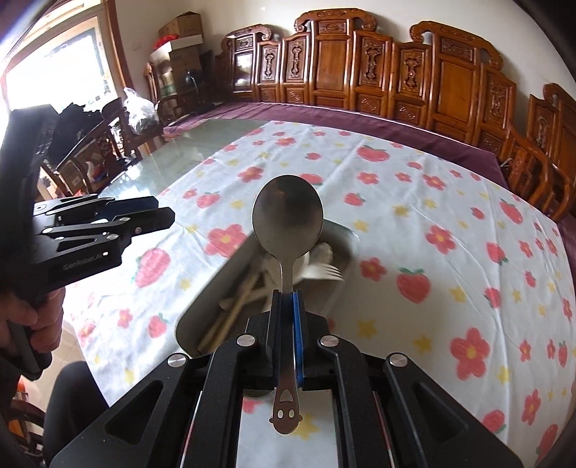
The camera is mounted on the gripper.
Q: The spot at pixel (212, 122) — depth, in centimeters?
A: I'd estimate 78.7 cm.
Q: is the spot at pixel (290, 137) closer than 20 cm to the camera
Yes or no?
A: no
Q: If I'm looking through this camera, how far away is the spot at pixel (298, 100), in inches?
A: Maybe 47.3 in.
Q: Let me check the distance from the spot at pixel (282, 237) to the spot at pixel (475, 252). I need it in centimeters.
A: Straight line: 33.6 cm.
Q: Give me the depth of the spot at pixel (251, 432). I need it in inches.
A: The camera is 6.3 in from the spot at pixel (251, 432).
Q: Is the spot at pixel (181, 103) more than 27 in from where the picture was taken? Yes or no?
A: yes
